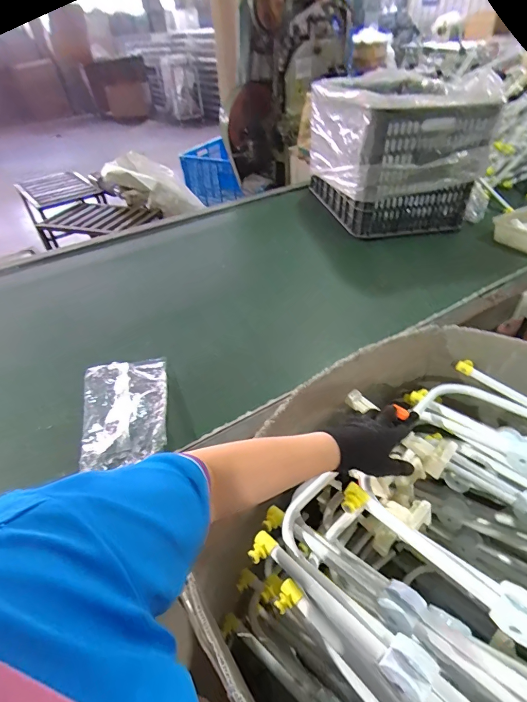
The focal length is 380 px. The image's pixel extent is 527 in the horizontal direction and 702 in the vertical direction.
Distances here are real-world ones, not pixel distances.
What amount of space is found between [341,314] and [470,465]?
2.526ft

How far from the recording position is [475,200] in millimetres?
1374

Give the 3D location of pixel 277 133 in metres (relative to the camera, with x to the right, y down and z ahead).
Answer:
(0.072, -1.151, 2.004)

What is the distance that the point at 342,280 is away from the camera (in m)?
1.41

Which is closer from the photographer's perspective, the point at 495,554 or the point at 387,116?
the point at 495,554

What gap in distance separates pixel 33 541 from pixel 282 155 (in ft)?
7.78

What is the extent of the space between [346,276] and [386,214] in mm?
246

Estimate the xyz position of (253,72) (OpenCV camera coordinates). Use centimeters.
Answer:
(-5.2, -151.1, 205.3)

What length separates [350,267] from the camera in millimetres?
1389

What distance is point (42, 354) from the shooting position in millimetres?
1091

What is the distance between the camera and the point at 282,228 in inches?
58.39

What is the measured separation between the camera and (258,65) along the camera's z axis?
203.2 centimetres

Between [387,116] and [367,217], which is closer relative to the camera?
[387,116]

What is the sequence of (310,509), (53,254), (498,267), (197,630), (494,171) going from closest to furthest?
(197,630) < (310,509) < (498,267) < (53,254) < (494,171)

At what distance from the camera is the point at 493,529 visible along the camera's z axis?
71.7 cm

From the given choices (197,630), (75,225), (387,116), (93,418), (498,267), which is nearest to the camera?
(197,630)

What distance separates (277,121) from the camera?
208.7 cm

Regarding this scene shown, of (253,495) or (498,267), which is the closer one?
(253,495)

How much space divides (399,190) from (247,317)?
0.67 metres

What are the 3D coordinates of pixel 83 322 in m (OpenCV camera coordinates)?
(-0.542, -0.086, 1.140)

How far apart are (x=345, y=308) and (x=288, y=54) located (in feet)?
4.42

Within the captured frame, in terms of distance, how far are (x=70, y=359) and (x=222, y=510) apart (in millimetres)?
898

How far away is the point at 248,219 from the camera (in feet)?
4.88
